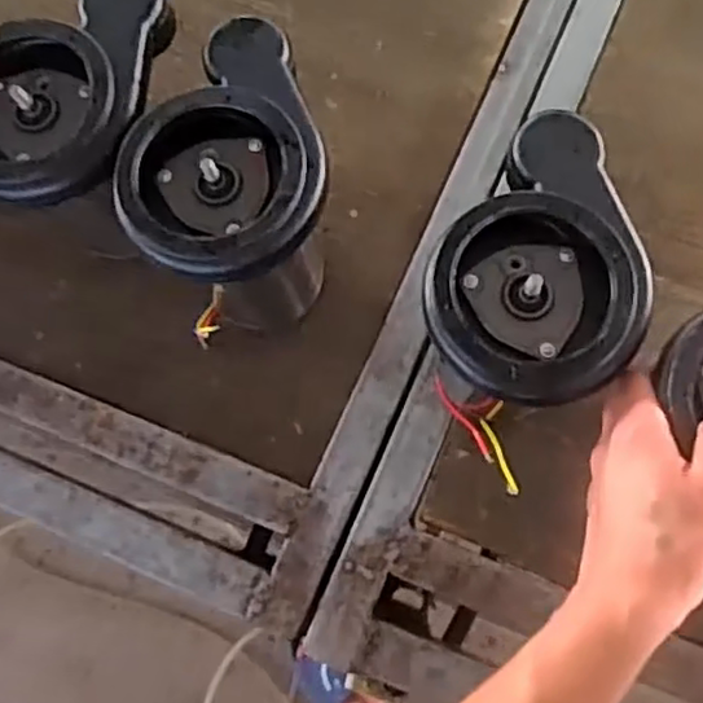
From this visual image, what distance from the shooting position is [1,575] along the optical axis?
4.743 feet

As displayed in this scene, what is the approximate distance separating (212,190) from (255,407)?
0.199m

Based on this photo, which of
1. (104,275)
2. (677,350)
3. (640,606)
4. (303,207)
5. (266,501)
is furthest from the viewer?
(104,275)

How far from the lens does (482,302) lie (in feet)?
1.490

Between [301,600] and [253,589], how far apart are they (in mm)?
35

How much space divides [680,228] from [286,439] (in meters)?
0.347

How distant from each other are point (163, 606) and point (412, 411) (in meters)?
0.921

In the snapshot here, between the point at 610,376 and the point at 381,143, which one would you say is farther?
the point at 381,143

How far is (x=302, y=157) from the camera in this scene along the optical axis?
1.552ft

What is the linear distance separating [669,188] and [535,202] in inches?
9.20

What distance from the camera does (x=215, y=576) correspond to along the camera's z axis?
59.7cm

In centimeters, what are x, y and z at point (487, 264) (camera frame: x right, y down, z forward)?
(7.9, -5.1, 46.0)

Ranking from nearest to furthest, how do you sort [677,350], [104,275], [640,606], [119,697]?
[640,606], [677,350], [104,275], [119,697]

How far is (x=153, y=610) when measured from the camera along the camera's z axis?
1.426m

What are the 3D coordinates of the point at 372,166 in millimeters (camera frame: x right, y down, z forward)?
(18, -155, 666)

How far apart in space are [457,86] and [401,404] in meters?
0.281

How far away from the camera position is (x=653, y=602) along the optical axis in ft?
1.173

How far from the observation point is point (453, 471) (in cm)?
60.3

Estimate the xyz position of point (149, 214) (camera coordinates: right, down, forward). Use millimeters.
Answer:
(-117, -82, 481)

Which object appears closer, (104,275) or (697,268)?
(697,268)

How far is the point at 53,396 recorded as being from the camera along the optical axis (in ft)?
2.107

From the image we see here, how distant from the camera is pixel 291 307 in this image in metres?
0.636
